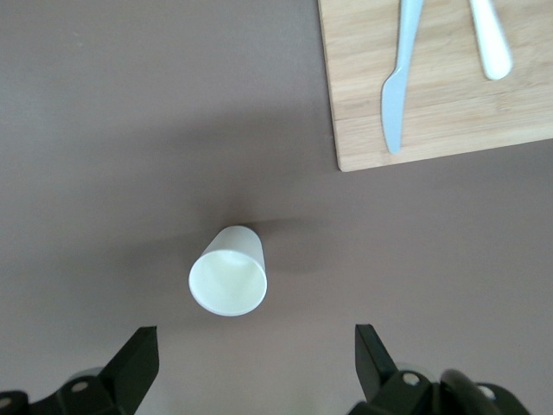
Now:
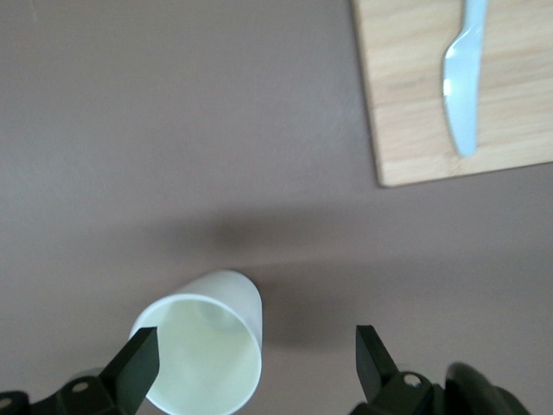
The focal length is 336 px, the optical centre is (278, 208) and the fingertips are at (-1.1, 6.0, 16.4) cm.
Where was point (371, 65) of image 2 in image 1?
[334, 91]
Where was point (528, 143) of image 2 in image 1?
[433, 144]
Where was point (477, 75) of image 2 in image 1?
[403, 100]
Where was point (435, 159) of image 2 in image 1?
[374, 155]
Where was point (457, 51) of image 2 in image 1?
[391, 83]
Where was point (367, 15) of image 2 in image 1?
[332, 55]
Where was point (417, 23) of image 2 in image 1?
[366, 63]
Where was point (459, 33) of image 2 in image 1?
[393, 71]
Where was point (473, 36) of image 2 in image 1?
[402, 73]
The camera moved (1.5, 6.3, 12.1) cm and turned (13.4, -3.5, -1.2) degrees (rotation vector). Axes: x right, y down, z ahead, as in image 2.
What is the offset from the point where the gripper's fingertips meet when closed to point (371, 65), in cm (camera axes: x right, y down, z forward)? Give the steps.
Same point in image 1: (334, 91)
Lens distortion: small
With the camera's turn undone = (334, 91) rotated by (-13.4, 3.5, 1.2) degrees = (354, 174)
Parallax in y = 174 − 65 = 109 px
Pixels from centre = 174 − 208 = -34 px
Depth = (focal length × move down − pixels from centre × move ahead) ÷ parallax = (336 × 6.3 − (-34) × 12.1) ÷ 109 = (2116.8 − (-411.4)) ÷ 109 = 2528.2 ÷ 109 = 23.2 cm
Right of the camera = (x − centre x) × depth ÷ focal length = (371 − 278) × 23.2 ÷ 336 = 6.4 cm
Down from the camera = (y − centre y) × depth ÷ focal length = (65 − 208) × 23.2 ÷ 336 = -9.9 cm
From the fingertips = (right, down, depth) − fingertips = (6.4, -9.9, 23.2) − (-1.1, 6.0, 16.4) = (7.5, -15.9, 6.8) cm
Would the fingertips close on that exact spot? no
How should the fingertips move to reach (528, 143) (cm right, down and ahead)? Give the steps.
Same point in image 1: (433, 144)
Lens distortion: small
With the camera's turn undone = (433, 144) rotated by (-13.4, 3.5, 1.2) degrees = (456, 226)
Parallax in y = 226 − 143 = 83 px
Pixels from centre = 226 − 208 = 18 px
Depth = (focal length × move down − pixels from centre × move ahead) ÷ parallax = (336 × 6.3 − 18 × 12.1) ÷ 83 = (2116.8 − 217.8) ÷ 83 = 1899 ÷ 83 = 22.9 cm
Right of the camera ≈ 17.3 cm
Down from the camera ≈ -4.5 cm
From the fingertips = (right, down, depth) − fingertips = (17.3, -4.5, 22.9) − (-1.1, 6.0, 16.4) = (18.4, -10.5, 6.5) cm
Would the fingertips close on that exact spot? no
